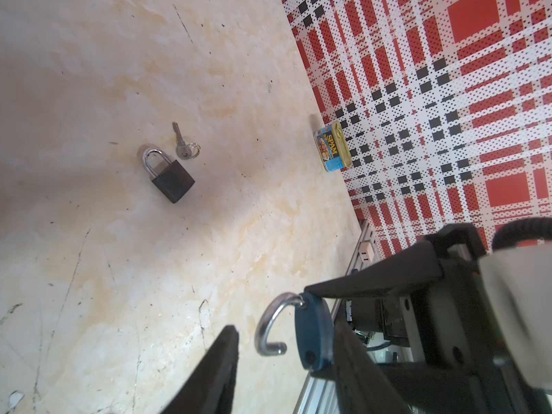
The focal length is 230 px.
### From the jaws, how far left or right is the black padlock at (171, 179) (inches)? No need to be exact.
4 inches left

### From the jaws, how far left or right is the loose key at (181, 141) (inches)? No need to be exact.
4 inches left

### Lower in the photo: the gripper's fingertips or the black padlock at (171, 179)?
the gripper's fingertips

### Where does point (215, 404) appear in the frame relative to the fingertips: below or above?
below

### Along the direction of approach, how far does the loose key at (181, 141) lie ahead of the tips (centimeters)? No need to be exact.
20 centimeters

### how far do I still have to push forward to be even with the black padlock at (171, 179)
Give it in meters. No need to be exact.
0.15 meters

